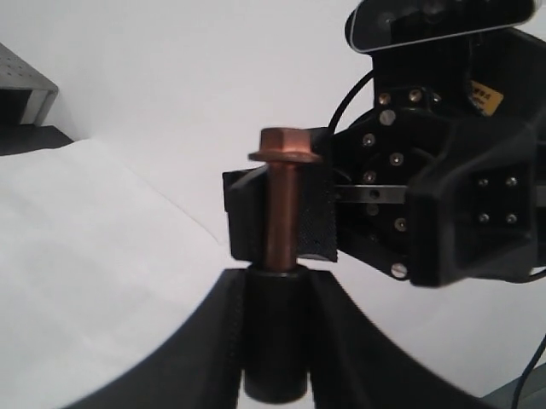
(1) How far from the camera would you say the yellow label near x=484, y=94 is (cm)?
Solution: 15.8
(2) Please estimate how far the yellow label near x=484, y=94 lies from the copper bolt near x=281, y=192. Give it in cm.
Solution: 9.7
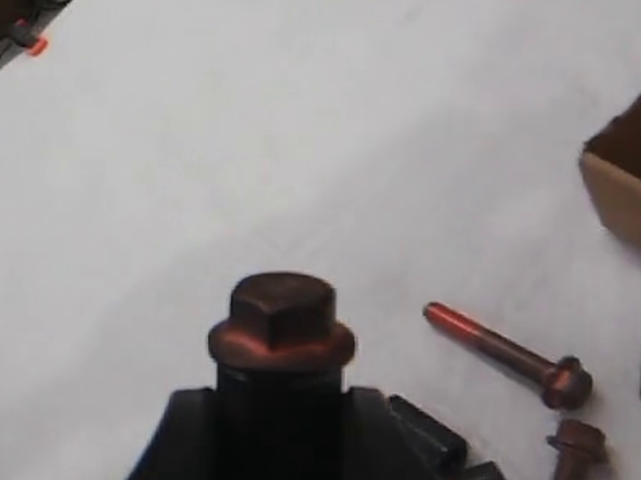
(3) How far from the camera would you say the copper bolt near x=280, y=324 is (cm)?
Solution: 10.2
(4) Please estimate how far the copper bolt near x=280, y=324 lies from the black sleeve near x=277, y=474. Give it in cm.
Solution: 1.9
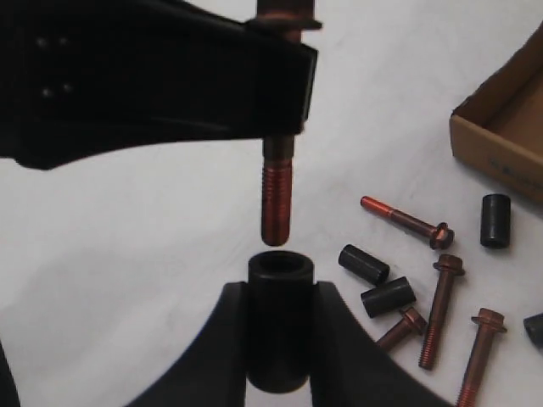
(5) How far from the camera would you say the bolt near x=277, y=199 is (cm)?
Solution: 10.6
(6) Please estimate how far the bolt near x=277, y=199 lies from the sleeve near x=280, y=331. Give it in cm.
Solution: 3.3
